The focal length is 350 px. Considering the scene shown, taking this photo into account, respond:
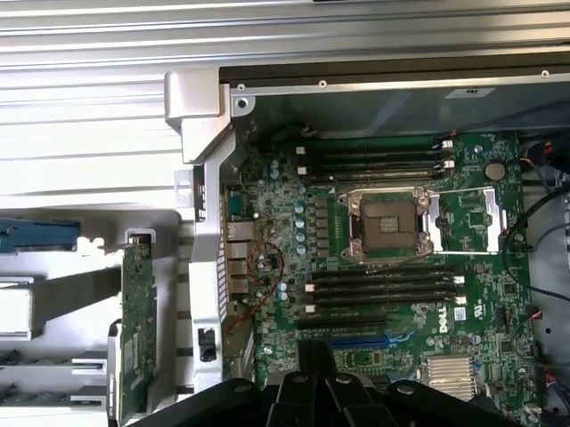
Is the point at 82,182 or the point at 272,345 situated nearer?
the point at 272,345

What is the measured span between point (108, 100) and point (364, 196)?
0.998 feet

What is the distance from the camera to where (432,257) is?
1.190 ft

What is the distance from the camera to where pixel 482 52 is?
385 millimetres

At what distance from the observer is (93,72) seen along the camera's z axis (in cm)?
39.3

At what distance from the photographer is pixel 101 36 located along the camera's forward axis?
39.4cm

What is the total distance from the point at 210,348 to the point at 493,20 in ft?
1.448

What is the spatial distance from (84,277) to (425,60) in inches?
12.59

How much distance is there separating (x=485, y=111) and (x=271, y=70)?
189mm

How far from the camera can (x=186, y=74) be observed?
8.53 inches

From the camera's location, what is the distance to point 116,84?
0.392 metres

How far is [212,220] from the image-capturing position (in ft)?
0.746

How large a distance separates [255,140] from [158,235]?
13.5cm

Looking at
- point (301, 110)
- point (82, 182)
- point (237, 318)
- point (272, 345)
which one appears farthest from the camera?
point (82, 182)

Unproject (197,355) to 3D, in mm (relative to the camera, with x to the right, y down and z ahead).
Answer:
(-52, 82, 208)

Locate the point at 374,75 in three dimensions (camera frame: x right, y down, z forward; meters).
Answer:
(0.055, -0.088, 0.214)

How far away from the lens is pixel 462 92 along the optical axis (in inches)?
9.16

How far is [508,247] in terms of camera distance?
1.185 ft

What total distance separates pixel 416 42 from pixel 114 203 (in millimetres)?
379

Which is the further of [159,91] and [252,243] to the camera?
[159,91]

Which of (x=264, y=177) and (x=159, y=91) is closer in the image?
(x=264, y=177)

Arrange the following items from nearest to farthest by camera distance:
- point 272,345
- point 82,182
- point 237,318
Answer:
point 237,318, point 272,345, point 82,182

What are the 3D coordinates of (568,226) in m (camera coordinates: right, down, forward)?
(0.265, 0.008, 0.322)
